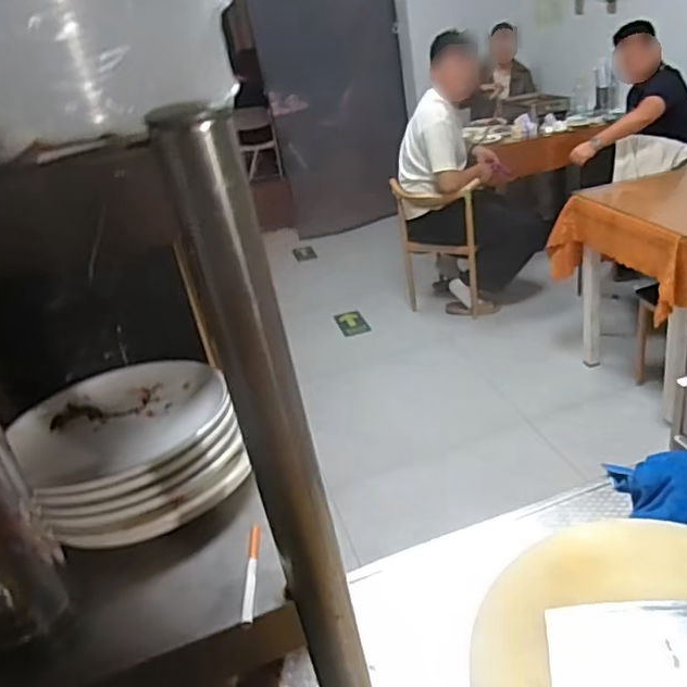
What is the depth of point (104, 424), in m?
0.52
